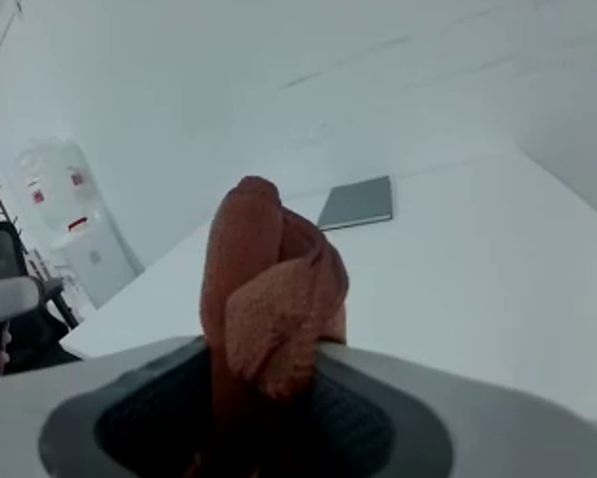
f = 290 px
Along the camera's viewing axis, the notebook at (356, 201) is 0.68 metres out.
Of the spot at pixel (90, 148) and the spot at pixel (400, 6), the more distant from the viewpoint is the spot at pixel (90, 148).
Seen from the camera, the spot at pixel (255, 108) lies at a depth of 0.77 metres.
